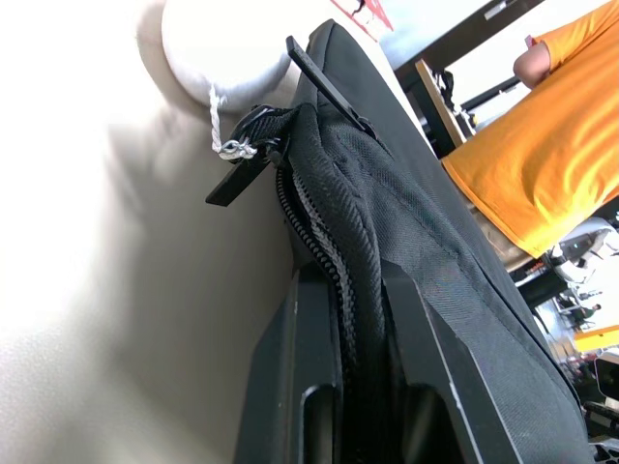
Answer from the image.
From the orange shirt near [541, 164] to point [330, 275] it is 96.4 centimetres.
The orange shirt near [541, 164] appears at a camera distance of 86.6 centimetres.
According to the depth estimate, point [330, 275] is 7.3 centimetres from the camera.
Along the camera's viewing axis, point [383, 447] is 6.6 centimetres out.
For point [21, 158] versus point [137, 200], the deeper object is point [137, 200].
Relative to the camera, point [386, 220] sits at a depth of 11.8 centimetres.
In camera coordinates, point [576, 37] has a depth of 87.9 centimetres.
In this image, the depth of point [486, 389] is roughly 6.1 centimetres.
